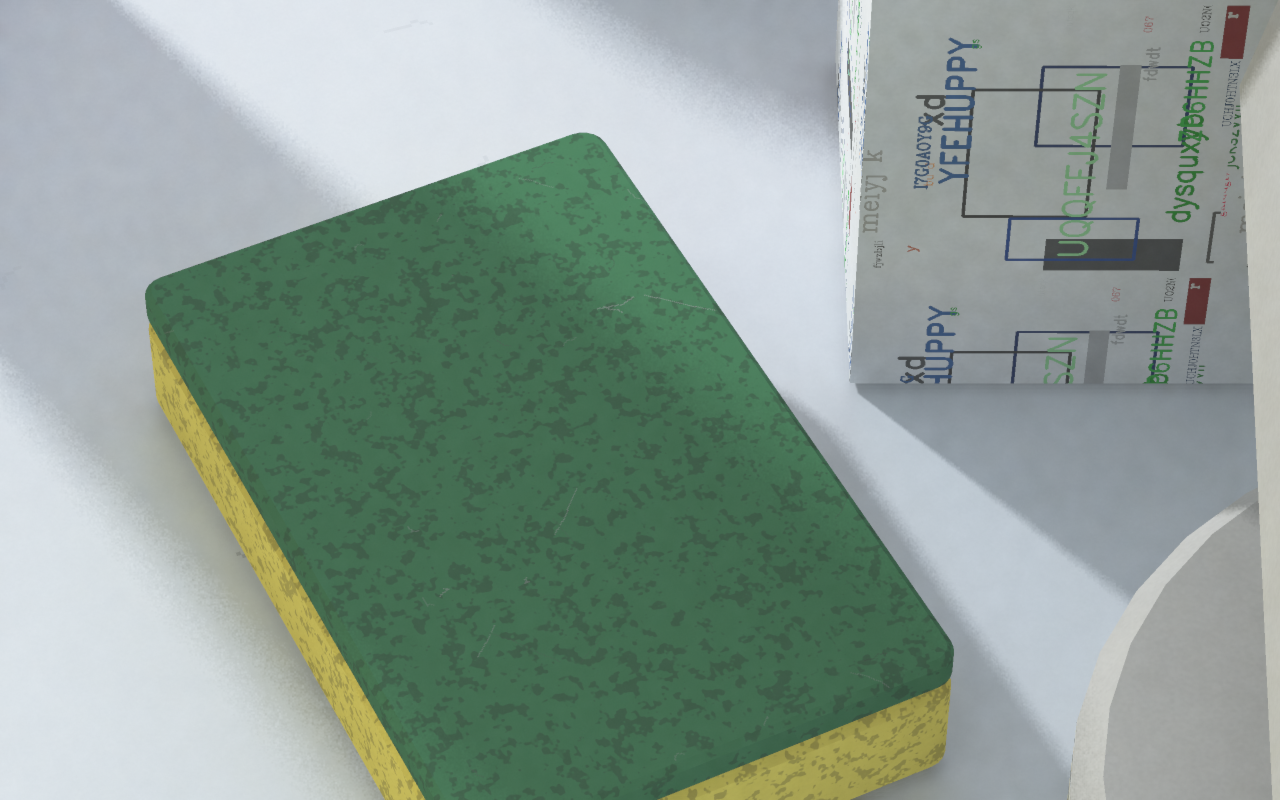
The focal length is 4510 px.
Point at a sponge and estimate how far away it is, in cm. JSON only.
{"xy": [543, 503], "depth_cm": 62.4}
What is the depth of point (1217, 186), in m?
0.64
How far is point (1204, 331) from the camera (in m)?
0.66
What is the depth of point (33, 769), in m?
0.62
